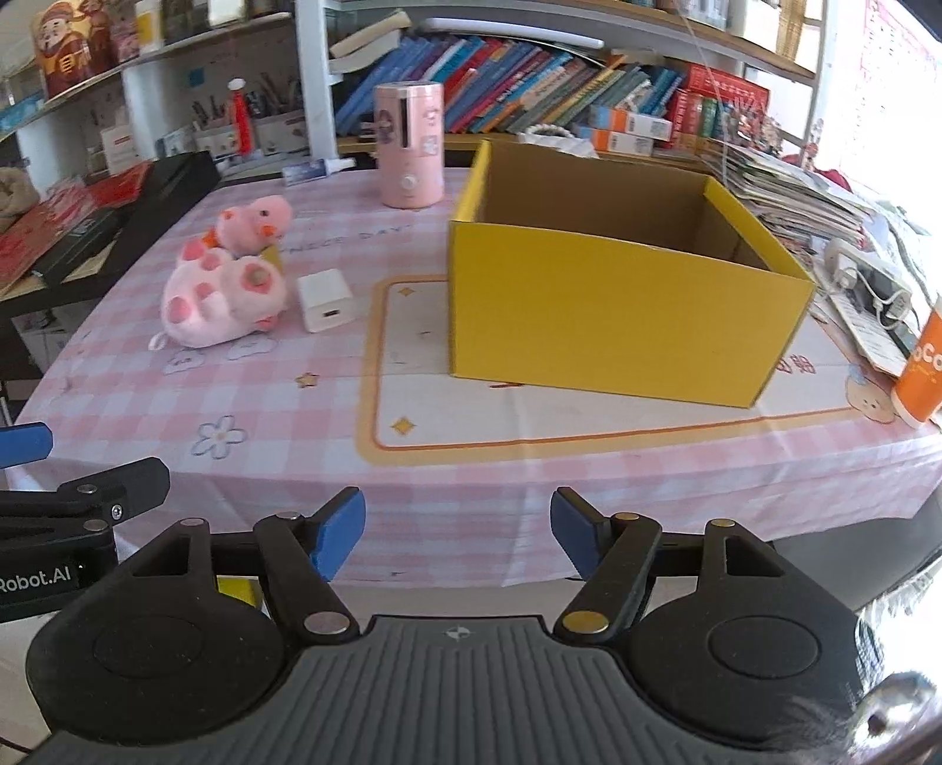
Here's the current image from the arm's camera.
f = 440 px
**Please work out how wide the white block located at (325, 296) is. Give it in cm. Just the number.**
4.1

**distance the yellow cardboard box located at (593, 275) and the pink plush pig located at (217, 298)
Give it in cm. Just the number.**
26.3

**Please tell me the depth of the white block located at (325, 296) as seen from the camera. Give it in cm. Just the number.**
33.5

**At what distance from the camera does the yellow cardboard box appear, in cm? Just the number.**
23.2

